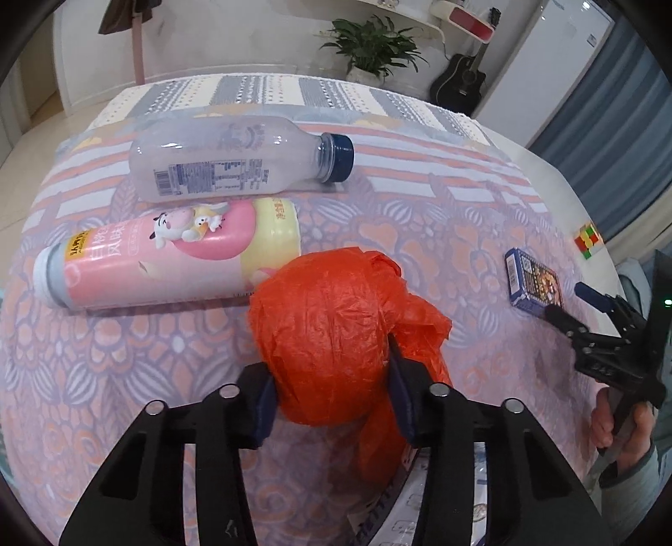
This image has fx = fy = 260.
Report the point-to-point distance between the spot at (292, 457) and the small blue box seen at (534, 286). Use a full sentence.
Going straight from the spot at (292, 457) to the small blue box seen at (534, 286) covers 0.246 m.
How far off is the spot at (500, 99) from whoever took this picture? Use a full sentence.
From the lens, the spot at (500, 99) is about 1.221 m away.
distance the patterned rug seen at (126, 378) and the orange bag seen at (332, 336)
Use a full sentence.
Going straight from the patterned rug seen at (126, 378) to the orange bag seen at (332, 336) covers 0.117 m.
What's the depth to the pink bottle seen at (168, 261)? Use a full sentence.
Measured from the camera, the pink bottle seen at (168, 261) is 0.093 m away.
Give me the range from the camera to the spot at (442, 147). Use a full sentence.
The camera sees the spot at (442, 147) at a depth of 0.297 m.
